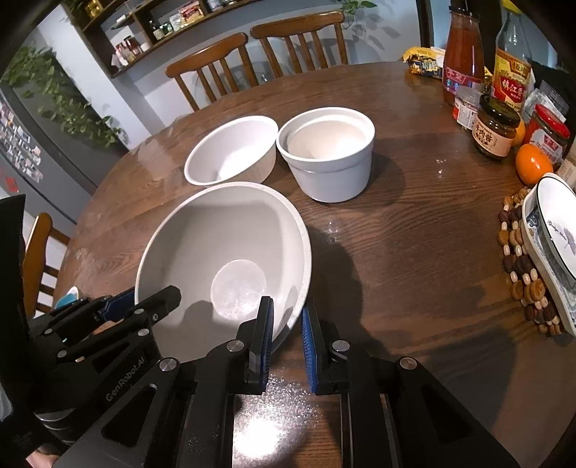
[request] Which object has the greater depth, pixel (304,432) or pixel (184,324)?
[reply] pixel (184,324)
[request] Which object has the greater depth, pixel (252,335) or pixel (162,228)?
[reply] pixel (162,228)
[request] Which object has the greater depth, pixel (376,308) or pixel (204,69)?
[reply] pixel (204,69)
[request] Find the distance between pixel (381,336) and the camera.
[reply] about 14.2 cm
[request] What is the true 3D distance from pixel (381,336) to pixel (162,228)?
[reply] about 19.4 cm
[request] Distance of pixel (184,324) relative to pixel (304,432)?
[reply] about 12.9 cm
